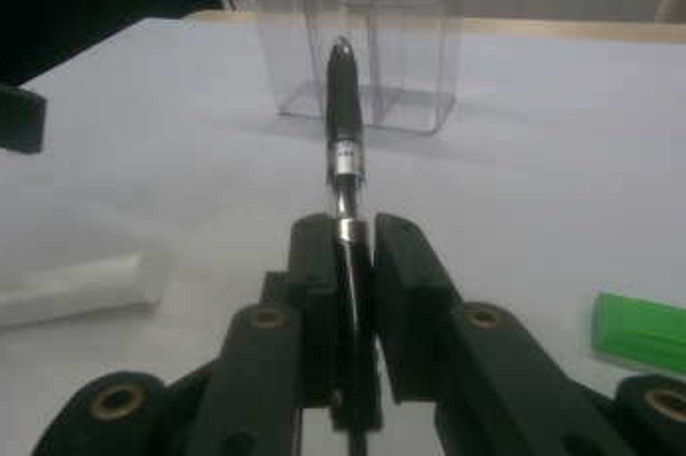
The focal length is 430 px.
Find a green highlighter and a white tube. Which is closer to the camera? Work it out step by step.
Green highlighter: at (667, 338), depth ≈ 15.3 cm
White tube: at (68, 289), depth ≈ 20.7 cm
Comparison: 15.3 < 20.7
Closer to the camera: green highlighter
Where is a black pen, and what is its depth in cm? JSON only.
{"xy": [341, 91], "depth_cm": 13.5}
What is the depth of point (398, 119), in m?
0.292
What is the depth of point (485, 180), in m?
0.250
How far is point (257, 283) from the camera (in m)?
0.219
